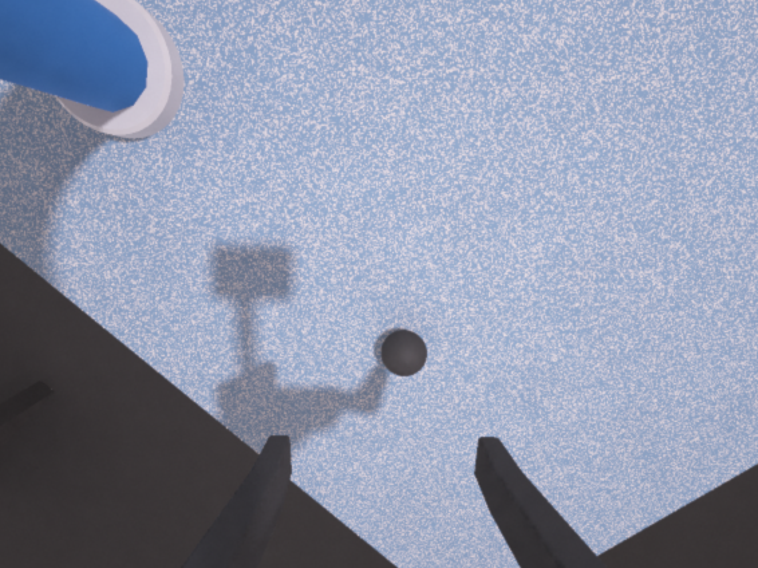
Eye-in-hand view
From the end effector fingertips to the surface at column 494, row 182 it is 222 millimetres.
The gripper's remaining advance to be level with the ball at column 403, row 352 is 119 millimetres.
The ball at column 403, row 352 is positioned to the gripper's right.
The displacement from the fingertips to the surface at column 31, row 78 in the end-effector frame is 176 millimetres left, 174 millimetres up and 60 millimetres forward.
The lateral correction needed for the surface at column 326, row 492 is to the left.
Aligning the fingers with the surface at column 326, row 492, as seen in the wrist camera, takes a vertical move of 185 millimetres down.
